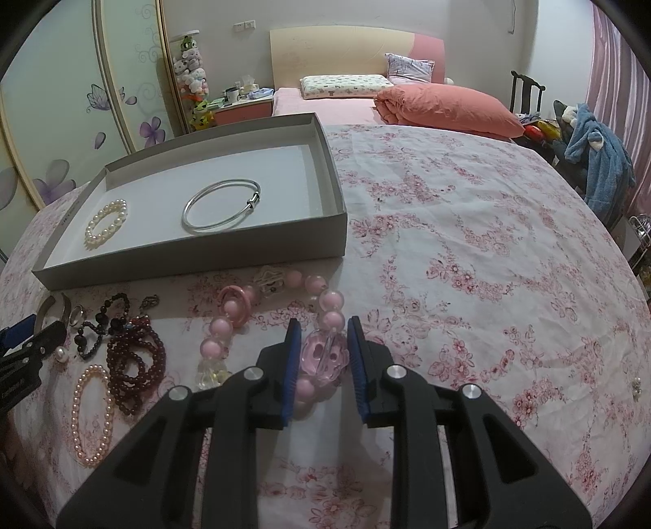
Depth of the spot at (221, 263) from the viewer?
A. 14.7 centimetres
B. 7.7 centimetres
A
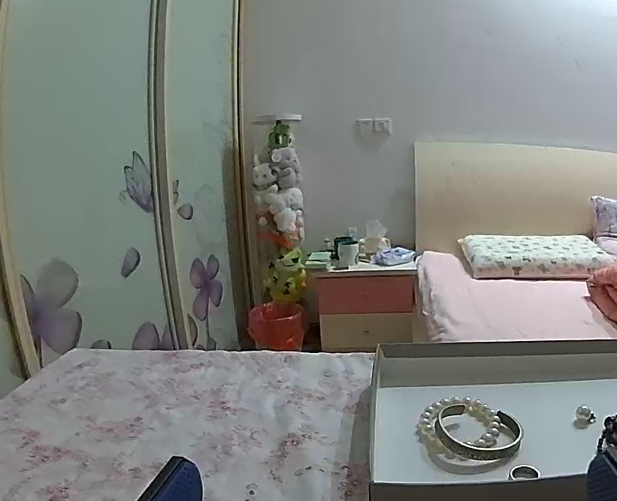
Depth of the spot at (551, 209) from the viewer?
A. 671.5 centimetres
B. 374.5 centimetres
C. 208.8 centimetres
C
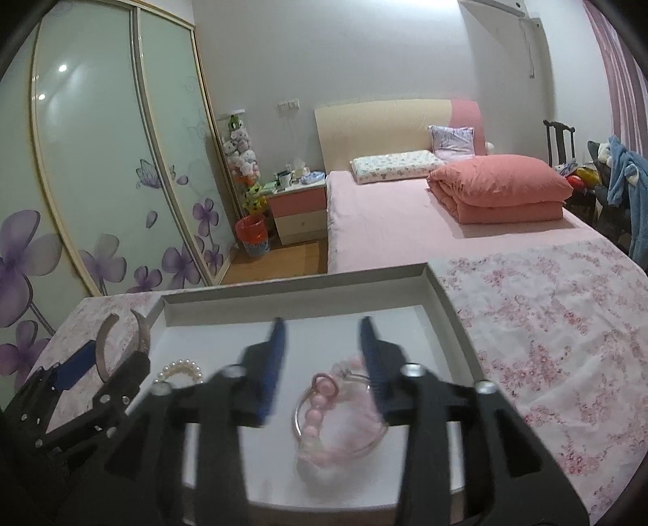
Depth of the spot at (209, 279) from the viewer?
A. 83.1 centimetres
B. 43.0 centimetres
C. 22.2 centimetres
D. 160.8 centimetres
D
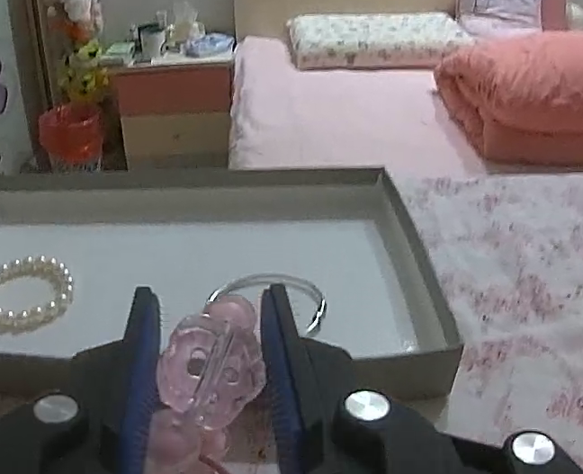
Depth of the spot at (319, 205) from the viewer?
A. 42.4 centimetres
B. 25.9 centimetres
A
